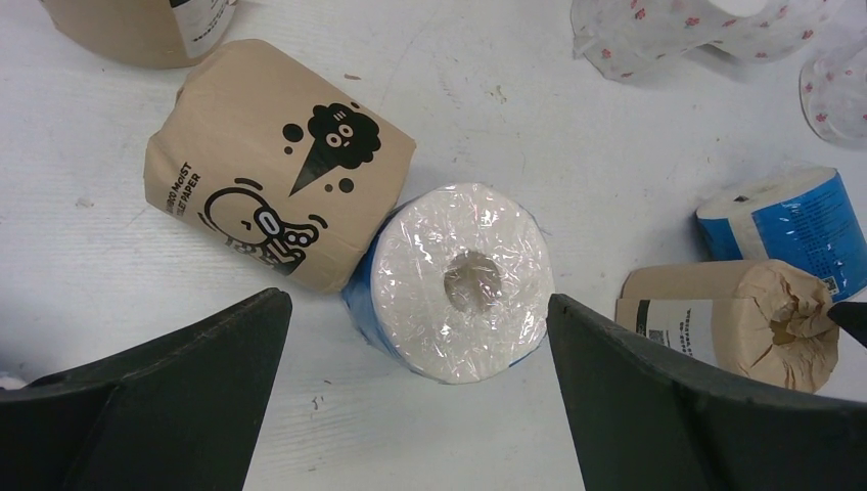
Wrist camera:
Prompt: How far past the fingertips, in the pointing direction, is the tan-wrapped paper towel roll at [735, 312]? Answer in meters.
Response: 0.080 meters

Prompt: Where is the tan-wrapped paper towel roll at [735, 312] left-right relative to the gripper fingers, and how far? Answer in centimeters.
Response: right by 21.5 centimeters

